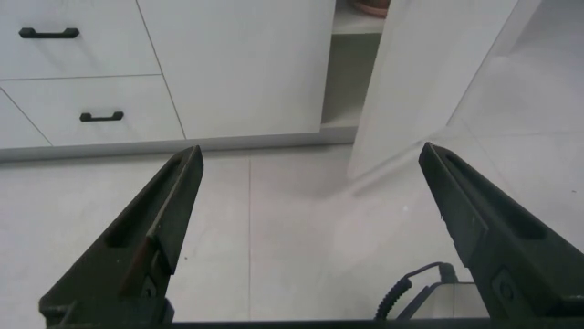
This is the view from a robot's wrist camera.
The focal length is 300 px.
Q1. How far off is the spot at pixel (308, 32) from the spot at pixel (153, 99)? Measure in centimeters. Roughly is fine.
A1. Roughly 41cm

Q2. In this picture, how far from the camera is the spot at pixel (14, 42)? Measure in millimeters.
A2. Roughly 601mm

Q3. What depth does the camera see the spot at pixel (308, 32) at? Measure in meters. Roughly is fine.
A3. Roughly 0.65m

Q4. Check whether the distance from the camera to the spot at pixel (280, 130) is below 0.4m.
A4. No

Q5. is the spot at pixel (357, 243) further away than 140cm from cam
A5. No

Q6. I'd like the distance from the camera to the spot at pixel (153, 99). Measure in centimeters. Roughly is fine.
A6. Roughly 74cm

